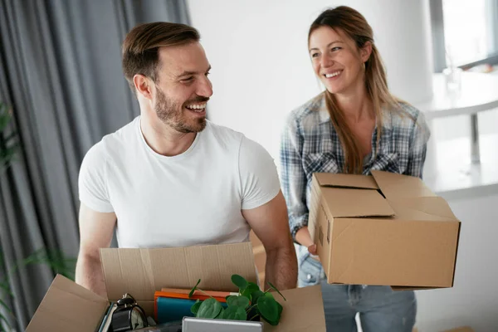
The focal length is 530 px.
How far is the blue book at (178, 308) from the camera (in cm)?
111.8
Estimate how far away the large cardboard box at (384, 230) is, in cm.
123.3
